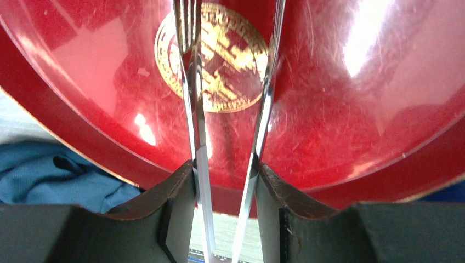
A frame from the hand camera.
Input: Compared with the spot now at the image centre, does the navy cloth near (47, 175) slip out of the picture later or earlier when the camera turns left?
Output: Later
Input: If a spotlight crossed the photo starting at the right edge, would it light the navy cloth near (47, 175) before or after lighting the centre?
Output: After
